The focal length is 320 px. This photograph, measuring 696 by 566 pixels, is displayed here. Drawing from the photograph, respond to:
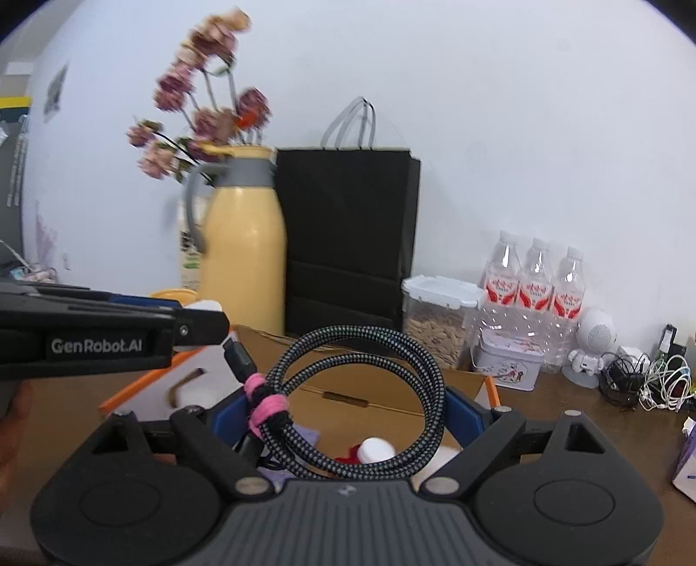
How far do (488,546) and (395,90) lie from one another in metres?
0.656

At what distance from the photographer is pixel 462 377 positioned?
1.134 feet

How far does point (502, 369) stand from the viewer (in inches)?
17.49

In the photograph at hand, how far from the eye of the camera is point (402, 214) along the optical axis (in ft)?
1.491

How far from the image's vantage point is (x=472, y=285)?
20.27 inches

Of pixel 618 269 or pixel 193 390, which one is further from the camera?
pixel 618 269

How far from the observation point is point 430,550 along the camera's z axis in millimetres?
39

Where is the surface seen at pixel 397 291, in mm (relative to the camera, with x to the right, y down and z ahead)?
(75, -36, 497)

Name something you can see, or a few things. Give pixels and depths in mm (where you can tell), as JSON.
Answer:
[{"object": "coiled black-and-grey braided cable", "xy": [361, 392]}, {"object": "open cardboard box", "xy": [383, 392], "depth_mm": 380}, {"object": "pink tie", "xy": [266, 405]}]

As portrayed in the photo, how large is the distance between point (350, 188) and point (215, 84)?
1.747 ft

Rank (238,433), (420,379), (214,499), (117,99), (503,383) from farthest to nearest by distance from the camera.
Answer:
(117,99) > (503,383) > (420,379) > (238,433) > (214,499)

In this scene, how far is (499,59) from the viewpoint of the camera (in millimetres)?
410

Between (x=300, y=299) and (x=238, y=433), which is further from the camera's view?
(x=300, y=299)

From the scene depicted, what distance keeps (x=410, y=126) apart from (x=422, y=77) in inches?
4.30

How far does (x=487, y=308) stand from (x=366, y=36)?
0.590 metres

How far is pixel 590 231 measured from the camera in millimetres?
448

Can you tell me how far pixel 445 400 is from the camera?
130mm

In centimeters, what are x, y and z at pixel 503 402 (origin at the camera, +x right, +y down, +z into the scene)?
(22.0, 12.4, 41.5)
